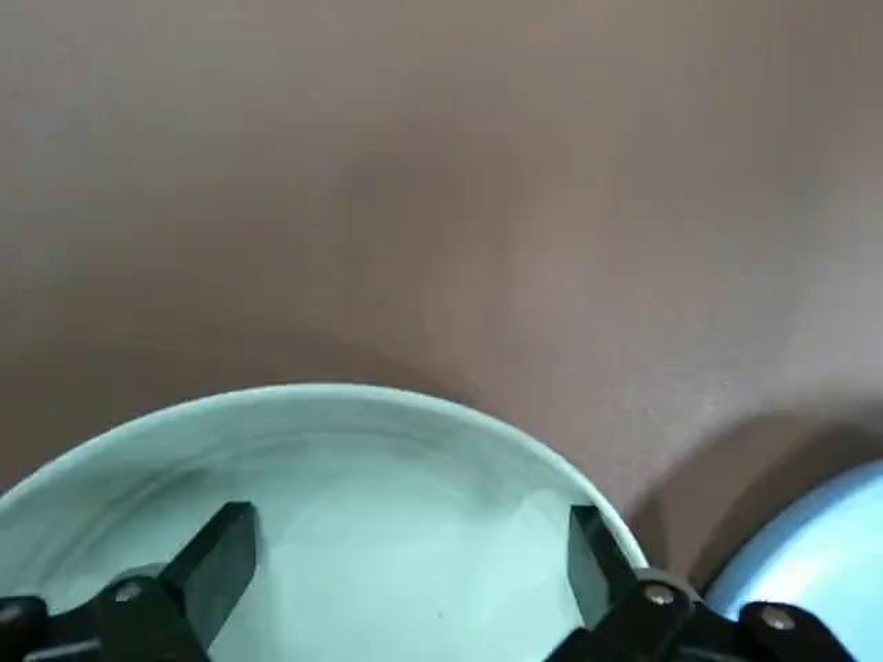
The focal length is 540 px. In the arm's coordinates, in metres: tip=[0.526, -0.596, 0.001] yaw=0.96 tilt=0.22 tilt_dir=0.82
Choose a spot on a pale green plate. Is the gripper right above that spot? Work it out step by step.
Pale green plate: pixel (345, 497)
Spot straight below the gripper: (415, 512)
Gap right in the picture ≈ -0.020 m
Gap up in the picture ≈ 0.009 m
Picture right, in the arm's axes = (cos(yaw), sin(yaw)) = (cos(0.96), sin(0.96)) = (0.574, 0.819)
Picture up, in the arm's axes = (-sin(yaw), cos(yaw)) = (-0.819, 0.574)
Move = gap right × picture right + gap up × picture up = -0.020 × (0.574, 0.819) + 0.009 × (-0.819, 0.574) = (-0.019, -0.011) m
Target = tip + move = (0.526, -0.596) + (-0.019, -0.011) = (0.507, -0.607) m
Length of the move = √((-0.019)² + (-0.011)²) = 0.022 m
Lined up (within 0.02 m)? 0.022 ≥ 0.02, so no
